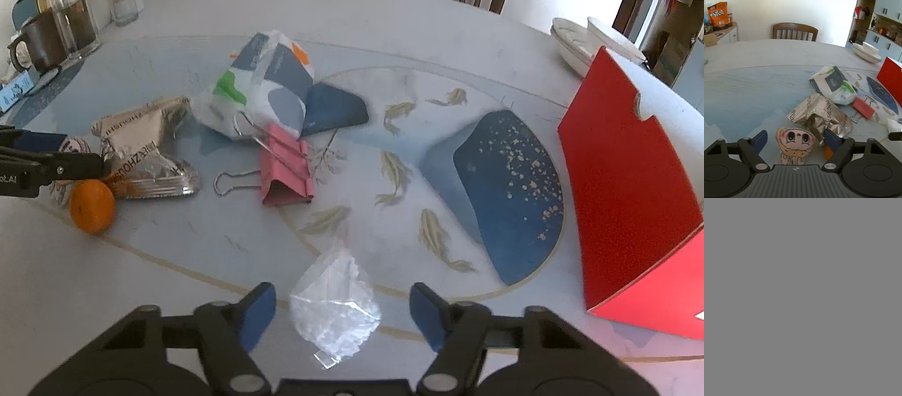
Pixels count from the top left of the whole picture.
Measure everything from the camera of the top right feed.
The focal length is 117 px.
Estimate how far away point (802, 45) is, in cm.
50.9
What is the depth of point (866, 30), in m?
2.051
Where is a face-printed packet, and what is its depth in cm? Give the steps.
Pixel: (795, 140)
Endpoints: (778, 145), (814, 145)
Span in the image = 814 - 778 = 36 px
Physical span ≈ 4.6 cm
Depth = focal length × physical span / span in the image = 117 × 4.6 / 36 = 14.9 cm
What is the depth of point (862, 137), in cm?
19.3
